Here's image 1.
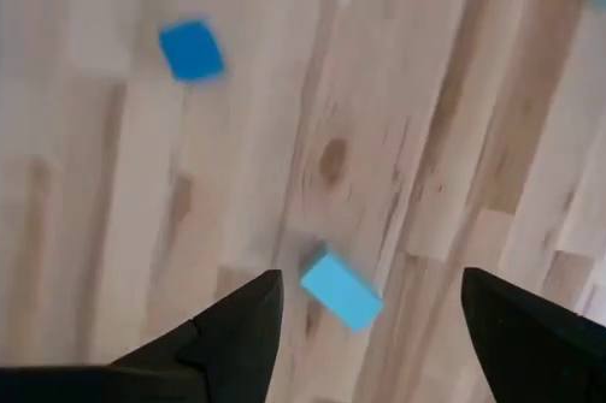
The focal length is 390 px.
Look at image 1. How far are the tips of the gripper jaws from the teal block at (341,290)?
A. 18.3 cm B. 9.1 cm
A
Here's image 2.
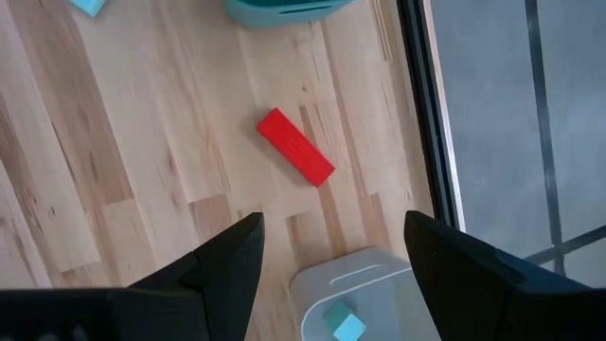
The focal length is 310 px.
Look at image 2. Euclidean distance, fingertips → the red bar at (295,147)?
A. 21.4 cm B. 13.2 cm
A
